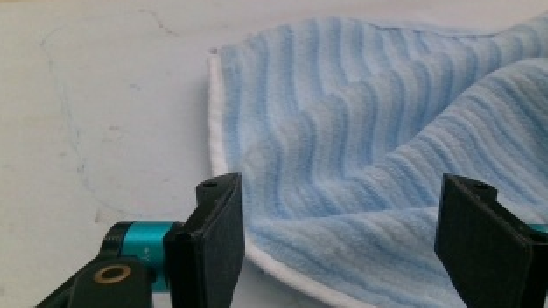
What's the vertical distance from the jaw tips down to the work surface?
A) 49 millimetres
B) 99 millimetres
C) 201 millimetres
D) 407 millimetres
A
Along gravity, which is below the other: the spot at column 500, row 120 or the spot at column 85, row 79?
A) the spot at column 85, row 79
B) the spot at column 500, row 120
A
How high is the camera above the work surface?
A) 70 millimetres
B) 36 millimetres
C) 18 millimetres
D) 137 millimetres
D
